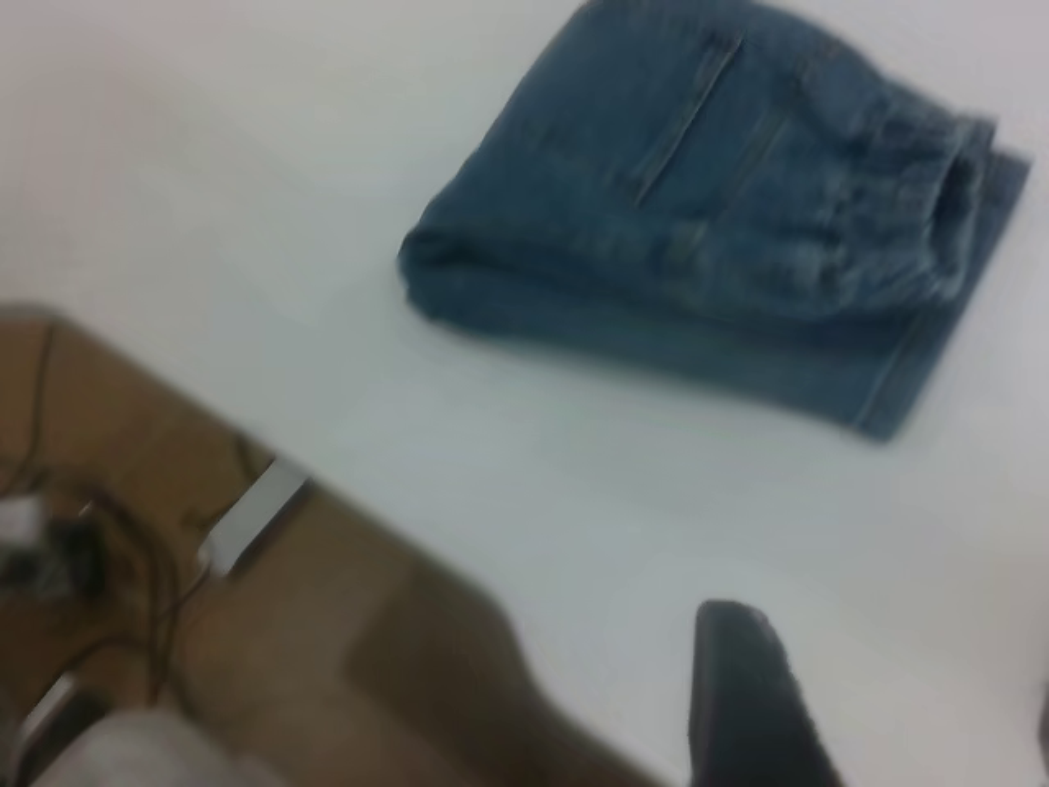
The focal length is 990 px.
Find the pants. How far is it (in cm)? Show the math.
Pixel: (722, 197)
Endpoints: (488, 133), (985, 265)
Size in the image = sqrt((985 - 488)**2 + (265 - 133)**2) = 514 px
Real size ~ 26.0 cm
Depth = focal length * real size / size in the image = 990 * 26.0 / 514 = 50.1 cm
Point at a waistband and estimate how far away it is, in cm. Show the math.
Pixel: (918, 182)
Endpoints: (840, 200), (974, 225)
Size in the image = sqrt((974 - 840)**2 + (225 - 200)**2) = 136 px
Real size ~ 6.0 cm
Depth = focal length * real size / size in the image = 990 * 6.0 / 136 = 43.7 cm
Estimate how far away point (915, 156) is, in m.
0.454
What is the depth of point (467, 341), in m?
0.505
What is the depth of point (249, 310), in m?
0.535
